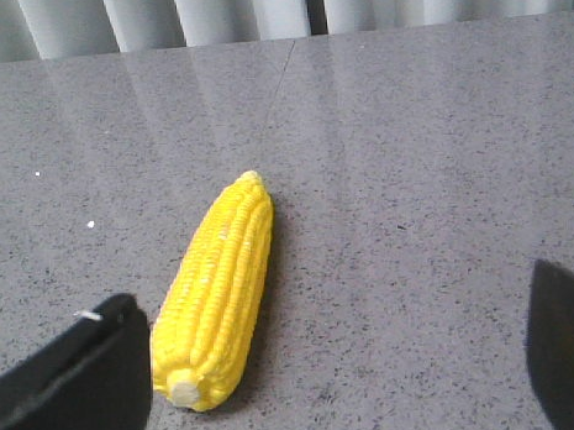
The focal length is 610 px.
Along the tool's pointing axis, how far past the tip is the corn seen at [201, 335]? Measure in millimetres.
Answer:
143 millimetres.
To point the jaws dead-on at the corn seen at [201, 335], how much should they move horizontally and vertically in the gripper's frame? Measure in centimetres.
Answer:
6.5 centimetres left and 10.5 centimetres down.
